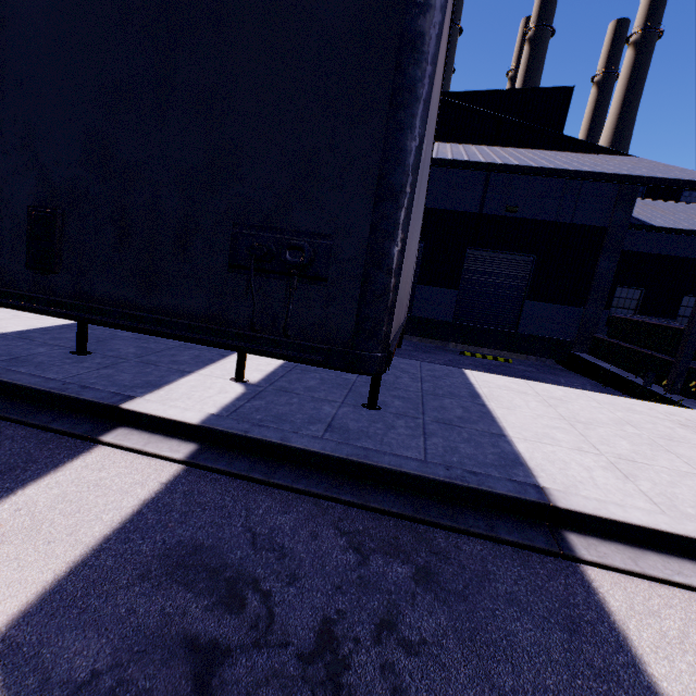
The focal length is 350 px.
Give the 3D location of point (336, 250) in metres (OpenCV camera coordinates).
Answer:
(-0.06, -0.48, 1.72)

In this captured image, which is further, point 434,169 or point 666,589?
point 434,169

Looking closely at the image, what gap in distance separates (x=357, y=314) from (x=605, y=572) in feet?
11.1

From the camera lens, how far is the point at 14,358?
533 cm

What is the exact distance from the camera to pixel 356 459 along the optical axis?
3.81m

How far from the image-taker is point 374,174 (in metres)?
1.65

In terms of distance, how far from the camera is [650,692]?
2.17 m

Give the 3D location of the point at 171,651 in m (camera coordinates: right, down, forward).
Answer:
(-1.03, 1.76, 2.02)

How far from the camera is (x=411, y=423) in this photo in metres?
4.99

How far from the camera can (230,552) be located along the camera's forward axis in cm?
274

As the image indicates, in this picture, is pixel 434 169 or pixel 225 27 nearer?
pixel 225 27

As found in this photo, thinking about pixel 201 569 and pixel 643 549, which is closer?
pixel 201 569

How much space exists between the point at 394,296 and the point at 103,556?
2.82 meters

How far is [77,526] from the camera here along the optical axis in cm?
278

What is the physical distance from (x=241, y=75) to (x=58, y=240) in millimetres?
1361

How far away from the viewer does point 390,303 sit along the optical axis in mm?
1767

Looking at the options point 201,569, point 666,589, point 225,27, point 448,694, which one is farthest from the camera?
point 666,589

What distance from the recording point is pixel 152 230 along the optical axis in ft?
6.16

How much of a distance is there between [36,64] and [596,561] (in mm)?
5370

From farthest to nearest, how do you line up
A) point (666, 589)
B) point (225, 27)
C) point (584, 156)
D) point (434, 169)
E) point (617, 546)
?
1. point (434, 169)
2. point (584, 156)
3. point (617, 546)
4. point (666, 589)
5. point (225, 27)

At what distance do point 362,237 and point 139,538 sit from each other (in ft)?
9.43

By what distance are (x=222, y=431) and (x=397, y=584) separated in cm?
245

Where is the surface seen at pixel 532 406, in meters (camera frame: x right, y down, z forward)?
(3.46, 1.09, 6.54)
